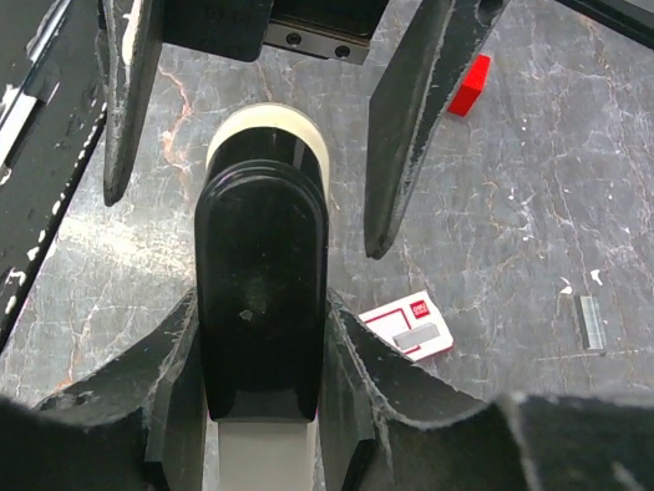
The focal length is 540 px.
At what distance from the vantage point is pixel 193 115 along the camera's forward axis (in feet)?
1.219

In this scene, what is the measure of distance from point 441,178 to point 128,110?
0.277 metres

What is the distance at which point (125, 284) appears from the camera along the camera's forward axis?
1.056ft

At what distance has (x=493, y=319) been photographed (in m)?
0.357

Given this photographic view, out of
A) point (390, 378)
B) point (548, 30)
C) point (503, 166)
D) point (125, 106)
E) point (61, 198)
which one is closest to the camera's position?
point (390, 378)

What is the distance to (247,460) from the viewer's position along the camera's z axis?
128 millimetres

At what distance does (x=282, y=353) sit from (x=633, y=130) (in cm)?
41.3

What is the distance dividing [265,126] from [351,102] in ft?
0.960

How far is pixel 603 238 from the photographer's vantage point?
0.393 meters

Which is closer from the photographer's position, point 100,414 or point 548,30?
point 100,414

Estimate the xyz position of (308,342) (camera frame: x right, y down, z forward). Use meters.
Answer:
(-0.004, 0.021, 0.117)

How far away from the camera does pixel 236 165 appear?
0.104 m

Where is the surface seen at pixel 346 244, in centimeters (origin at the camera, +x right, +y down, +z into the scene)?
(1.2, 0.0, 35.8)

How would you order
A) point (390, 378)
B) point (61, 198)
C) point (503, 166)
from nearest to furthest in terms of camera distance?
point (390, 378) < point (61, 198) < point (503, 166)

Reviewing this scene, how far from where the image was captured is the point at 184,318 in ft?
0.372

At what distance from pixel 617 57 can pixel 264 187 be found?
45.4 cm

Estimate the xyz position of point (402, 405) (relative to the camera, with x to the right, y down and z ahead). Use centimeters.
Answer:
(1.0, 2.1, 7.3)

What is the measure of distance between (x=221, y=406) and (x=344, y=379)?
0.140 ft

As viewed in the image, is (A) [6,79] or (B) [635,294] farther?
(B) [635,294]

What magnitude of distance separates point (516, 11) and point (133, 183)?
1.118 feet

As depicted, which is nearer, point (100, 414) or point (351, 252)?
point (100, 414)

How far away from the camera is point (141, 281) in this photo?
0.325m

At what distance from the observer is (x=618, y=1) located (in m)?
0.466
